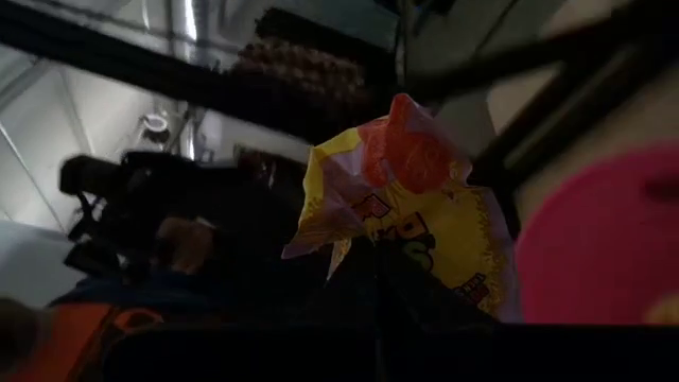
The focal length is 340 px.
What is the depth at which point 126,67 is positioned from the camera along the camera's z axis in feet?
1.046

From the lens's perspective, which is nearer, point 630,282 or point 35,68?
point 630,282

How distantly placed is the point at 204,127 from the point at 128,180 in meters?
4.617

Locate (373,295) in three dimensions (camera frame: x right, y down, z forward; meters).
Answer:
(0.006, 0.020, 0.069)

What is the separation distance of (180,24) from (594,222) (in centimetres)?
452.7

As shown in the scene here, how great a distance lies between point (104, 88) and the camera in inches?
129.03

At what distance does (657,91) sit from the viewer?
0.929 ft

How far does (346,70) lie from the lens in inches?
142.94

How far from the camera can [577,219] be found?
0.209 m

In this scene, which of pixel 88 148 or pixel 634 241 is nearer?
pixel 634 241

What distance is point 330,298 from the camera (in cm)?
6.6

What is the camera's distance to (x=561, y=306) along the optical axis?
0.216 metres

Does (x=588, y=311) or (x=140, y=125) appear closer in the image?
(x=588, y=311)

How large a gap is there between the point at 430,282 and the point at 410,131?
5.0cm

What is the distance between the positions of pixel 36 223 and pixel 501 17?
394.7cm

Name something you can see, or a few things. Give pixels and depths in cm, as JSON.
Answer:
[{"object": "yellow candy packet", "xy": [408, 207], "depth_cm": 10.5}, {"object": "pink bucket", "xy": [605, 233], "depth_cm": 20.8}]

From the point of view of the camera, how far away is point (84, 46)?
12.13 inches

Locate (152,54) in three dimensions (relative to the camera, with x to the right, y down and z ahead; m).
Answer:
(-0.178, -0.129, 0.320)
